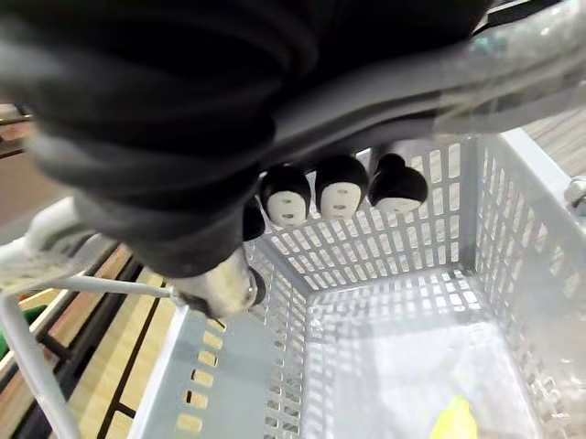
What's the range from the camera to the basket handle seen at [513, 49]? I'd estimate 5.7 centimetres.
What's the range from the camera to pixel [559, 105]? I'd estimate 6.5 centimetres.
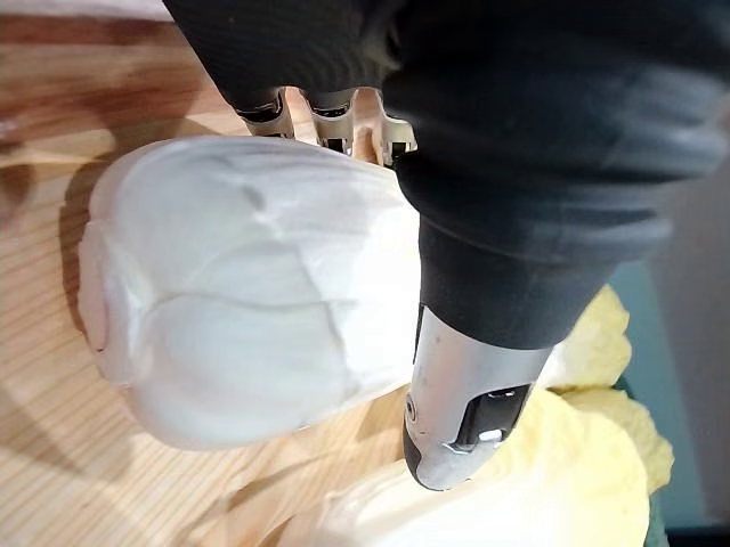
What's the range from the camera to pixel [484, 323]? I'd estimate 6.5 centimetres.
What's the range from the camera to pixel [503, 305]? I'd estimate 6.2 centimetres.
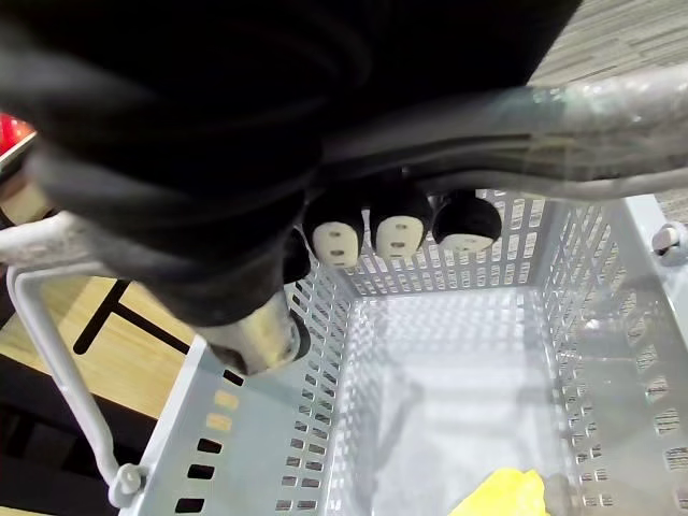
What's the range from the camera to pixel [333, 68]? I'd estimate 5.3 centimetres.
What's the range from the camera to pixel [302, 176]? I'd estimate 6.1 centimetres.
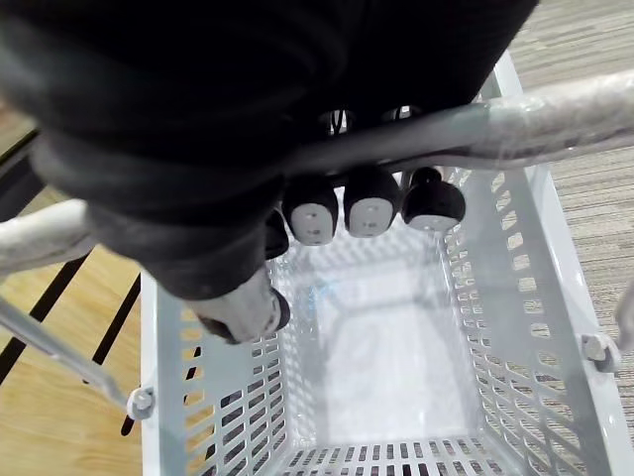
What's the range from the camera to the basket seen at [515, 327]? I'd estimate 18.1 centimetres.
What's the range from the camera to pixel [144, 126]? I'd estimate 4.1 centimetres.
